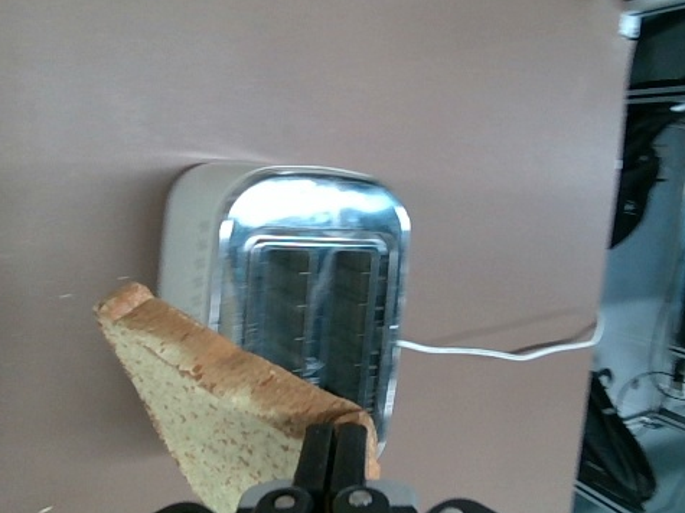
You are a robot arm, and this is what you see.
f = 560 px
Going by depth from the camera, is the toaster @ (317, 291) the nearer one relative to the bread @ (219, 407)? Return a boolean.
false
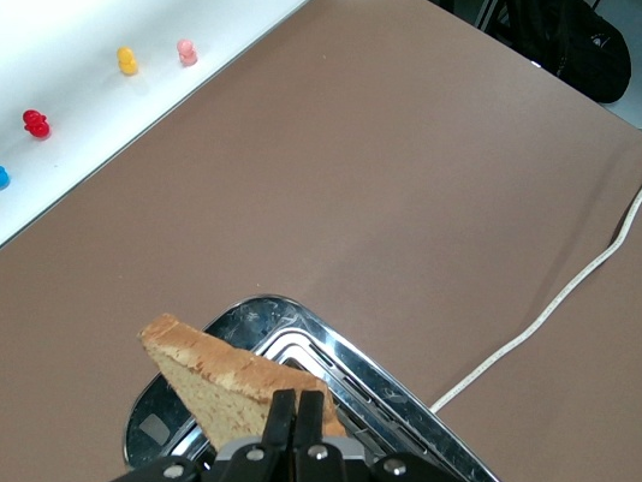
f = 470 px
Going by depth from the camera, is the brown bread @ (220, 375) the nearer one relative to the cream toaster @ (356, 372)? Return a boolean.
true
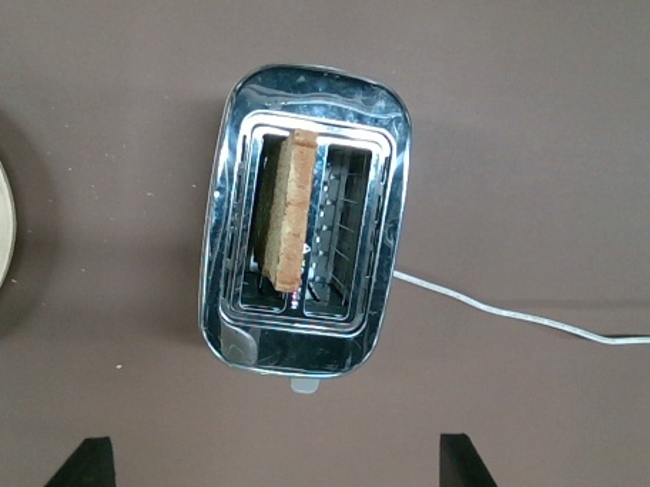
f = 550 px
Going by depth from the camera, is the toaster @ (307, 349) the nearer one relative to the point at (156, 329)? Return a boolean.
true
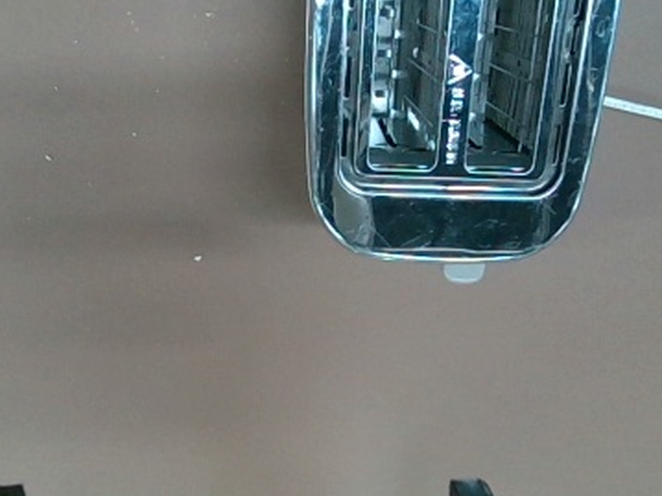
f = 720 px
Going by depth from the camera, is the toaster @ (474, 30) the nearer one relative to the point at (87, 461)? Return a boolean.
true
